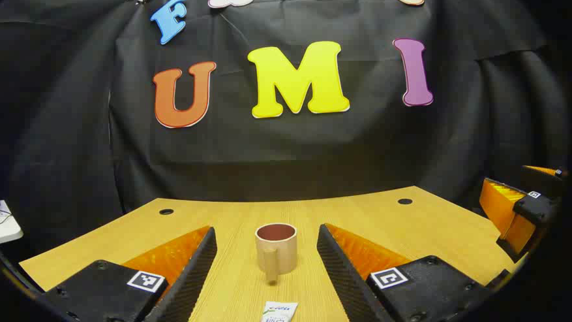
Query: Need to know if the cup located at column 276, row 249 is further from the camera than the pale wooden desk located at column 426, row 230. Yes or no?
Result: no
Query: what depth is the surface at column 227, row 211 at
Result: 62.0 centimetres
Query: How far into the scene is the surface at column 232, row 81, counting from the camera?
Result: 68.6 centimetres
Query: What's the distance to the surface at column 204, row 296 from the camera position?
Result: 25.4 centimetres
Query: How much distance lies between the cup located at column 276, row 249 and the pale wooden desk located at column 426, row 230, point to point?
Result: 37.7 centimetres
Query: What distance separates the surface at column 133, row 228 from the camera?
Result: 44.0 centimetres
